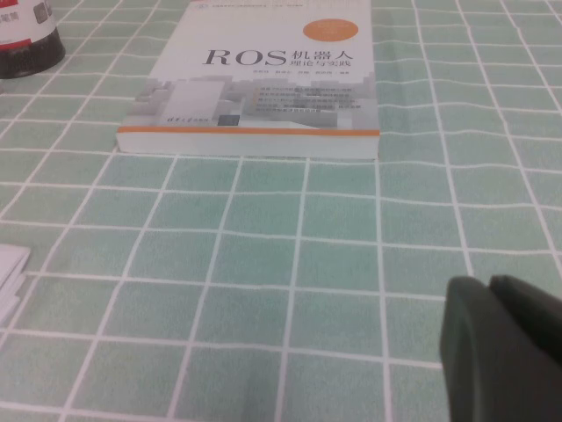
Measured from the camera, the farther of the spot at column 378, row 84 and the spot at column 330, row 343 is the spot at column 378, row 84.
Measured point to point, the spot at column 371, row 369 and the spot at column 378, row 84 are 0.285 metres apart.
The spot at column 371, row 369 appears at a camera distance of 0.251 metres.
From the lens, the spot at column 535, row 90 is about 0.443 metres away.
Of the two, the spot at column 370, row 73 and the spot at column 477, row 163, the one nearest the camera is the spot at column 477, row 163.
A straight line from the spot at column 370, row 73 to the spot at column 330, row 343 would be 0.264 metres long.
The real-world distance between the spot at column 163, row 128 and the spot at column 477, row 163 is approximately 0.224 metres.
